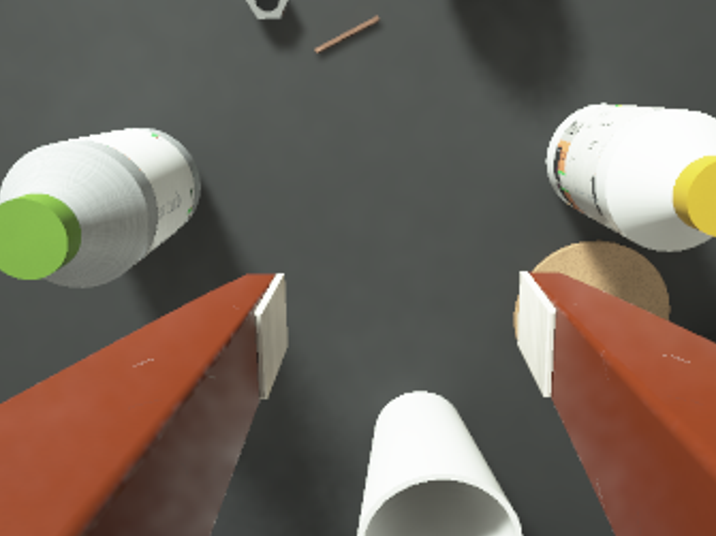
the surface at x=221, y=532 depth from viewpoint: 452 millimetres
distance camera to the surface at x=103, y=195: 280 millimetres
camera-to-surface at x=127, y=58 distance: 377 millimetres
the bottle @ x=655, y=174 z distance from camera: 277 millimetres
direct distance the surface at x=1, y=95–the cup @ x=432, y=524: 335 millimetres
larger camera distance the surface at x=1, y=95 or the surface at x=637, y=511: the surface at x=1, y=95
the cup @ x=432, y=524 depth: 392 millimetres
